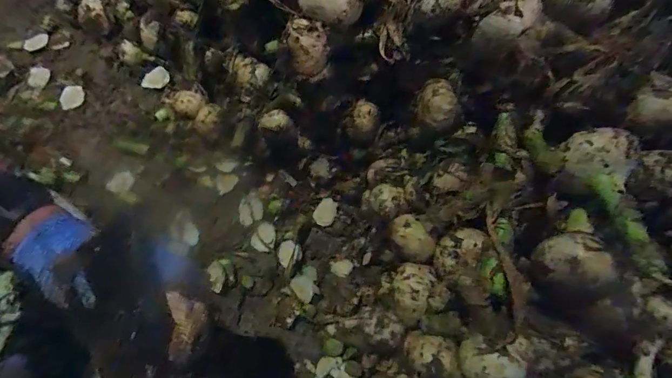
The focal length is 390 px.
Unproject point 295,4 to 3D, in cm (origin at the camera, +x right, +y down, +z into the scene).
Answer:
(-3.8, -17.2, 36.3)

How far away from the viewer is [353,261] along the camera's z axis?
0.486 metres

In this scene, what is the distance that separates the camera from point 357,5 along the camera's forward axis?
34.9cm

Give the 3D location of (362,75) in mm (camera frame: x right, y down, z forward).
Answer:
(27, -119, 408)

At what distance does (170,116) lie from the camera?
1.888ft

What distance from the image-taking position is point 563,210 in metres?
0.323

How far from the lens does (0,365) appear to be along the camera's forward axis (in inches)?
17.07

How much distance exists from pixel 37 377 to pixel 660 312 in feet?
2.062

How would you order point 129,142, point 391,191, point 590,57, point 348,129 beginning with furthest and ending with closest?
point 129,142 → point 348,129 → point 391,191 → point 590,57

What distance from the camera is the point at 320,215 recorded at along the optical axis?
514 millimetres

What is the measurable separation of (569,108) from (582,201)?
80 mm

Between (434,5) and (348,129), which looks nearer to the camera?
(434,5)

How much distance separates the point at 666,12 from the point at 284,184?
0.424 meters

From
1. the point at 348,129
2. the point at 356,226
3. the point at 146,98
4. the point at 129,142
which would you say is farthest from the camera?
the point at 146,98

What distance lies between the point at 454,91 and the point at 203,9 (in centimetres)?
36.7

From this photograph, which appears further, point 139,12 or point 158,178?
point 139,12

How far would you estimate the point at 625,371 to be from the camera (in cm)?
32.5

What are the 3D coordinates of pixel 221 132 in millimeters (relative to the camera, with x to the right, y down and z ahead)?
(-158, -79, 538)

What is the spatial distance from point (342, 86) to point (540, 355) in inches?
12.57

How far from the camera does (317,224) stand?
0.517m

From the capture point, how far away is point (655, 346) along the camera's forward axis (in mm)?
329

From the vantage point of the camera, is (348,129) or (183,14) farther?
(183,14)

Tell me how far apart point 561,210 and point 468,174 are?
81 millimetres
